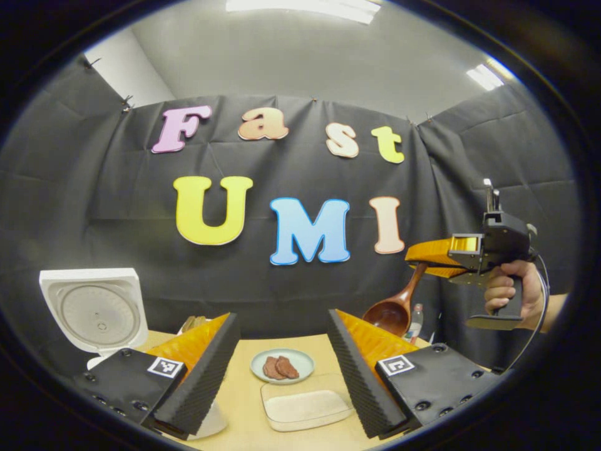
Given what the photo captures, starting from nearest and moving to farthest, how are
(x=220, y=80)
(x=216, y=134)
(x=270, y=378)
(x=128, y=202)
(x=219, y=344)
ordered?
1. (x=219, y=344)
2. (x=270, y=378)
3. (x=128, y=202)
4. (x=216, y=134)
5. (x=220, y=80)

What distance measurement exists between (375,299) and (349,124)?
3.515ft

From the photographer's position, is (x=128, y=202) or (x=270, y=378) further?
(x=128, y=202)

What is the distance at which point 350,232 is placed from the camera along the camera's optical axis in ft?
3.002

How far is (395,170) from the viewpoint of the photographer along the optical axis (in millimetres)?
958

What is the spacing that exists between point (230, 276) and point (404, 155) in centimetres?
115.8

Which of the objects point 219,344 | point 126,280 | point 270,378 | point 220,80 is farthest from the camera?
point 220,80

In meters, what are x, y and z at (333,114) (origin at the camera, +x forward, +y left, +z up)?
(0.998, -0.210, 0.732)

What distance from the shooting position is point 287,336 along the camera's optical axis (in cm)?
82.3

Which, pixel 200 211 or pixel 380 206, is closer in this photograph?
pixel 200 211

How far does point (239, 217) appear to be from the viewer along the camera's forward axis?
2.757 feet

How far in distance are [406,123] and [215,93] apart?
225.7 centimetres

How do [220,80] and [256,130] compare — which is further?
[220,80]

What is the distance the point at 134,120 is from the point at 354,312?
5.768ft

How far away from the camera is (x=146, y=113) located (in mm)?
766

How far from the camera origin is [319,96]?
193.4cm

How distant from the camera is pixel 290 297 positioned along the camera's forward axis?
2.787 ft

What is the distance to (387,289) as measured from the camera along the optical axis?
0.864m

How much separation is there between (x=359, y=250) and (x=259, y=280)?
0.483m

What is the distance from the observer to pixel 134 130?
729mm

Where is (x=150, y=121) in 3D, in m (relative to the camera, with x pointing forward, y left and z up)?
(0.768, 0.853, 0.710)

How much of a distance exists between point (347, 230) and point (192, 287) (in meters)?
0.763

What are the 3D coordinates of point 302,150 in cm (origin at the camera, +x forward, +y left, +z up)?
(93.6, -1.8, 42.8)
